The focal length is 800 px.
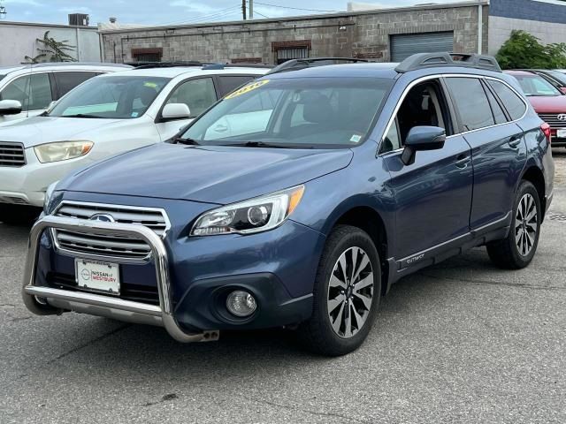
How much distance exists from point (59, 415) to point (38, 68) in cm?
814

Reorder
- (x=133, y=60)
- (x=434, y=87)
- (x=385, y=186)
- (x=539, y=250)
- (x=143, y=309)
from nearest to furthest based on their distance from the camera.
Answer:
1. (x=143, y=309)
2. (x=385, y=186)
3. (x=434, y=87)
4. (x=539, y=250)
5. (x=133, y=60)

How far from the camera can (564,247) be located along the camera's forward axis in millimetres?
7594

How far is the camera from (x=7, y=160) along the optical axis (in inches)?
309

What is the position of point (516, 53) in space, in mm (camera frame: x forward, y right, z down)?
(26547, 7737, -5271)

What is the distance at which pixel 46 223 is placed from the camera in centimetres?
428

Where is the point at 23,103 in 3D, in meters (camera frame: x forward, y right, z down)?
(10.84, -3.52, -1.47)

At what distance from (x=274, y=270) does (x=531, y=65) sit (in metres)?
25.0

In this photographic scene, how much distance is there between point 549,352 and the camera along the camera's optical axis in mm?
4707

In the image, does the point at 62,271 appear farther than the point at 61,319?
No

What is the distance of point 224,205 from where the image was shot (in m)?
4.10

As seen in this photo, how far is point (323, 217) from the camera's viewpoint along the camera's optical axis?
432cm

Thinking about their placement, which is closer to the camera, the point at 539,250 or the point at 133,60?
the point at 539,250

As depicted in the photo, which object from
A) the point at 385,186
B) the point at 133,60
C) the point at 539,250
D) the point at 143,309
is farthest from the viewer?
the point at 133,60

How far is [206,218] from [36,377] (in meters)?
1.32

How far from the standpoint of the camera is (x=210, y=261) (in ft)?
13.1

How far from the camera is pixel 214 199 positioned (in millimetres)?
4145

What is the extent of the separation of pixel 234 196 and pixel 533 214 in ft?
11.7

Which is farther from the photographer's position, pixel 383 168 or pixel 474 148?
pixel 474 148

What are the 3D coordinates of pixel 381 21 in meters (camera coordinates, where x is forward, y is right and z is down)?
(27.59, 3.40, -6.58)

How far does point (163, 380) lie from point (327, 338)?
92 cm

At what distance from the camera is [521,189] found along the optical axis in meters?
6.51

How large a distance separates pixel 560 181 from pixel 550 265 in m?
5.85
